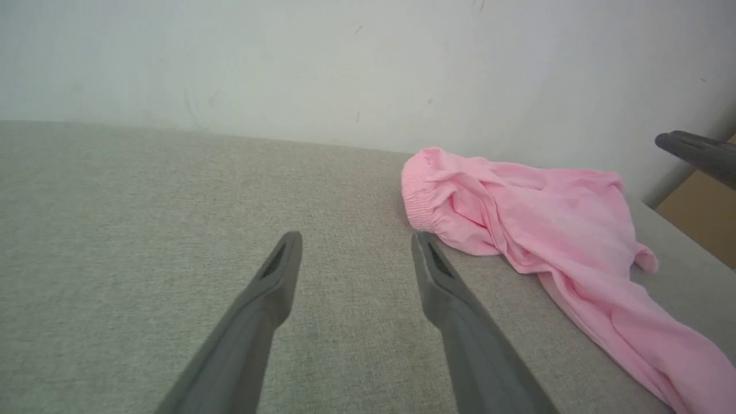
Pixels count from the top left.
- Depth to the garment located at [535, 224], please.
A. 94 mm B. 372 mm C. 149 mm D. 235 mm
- D
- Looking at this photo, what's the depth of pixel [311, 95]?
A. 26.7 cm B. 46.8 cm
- B
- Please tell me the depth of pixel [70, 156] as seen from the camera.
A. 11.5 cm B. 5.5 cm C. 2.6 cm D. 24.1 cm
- D
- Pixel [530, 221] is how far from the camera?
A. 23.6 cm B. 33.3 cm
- A
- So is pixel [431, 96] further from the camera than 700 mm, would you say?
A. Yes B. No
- B
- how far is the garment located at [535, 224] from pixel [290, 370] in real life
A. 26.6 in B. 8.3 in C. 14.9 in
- B
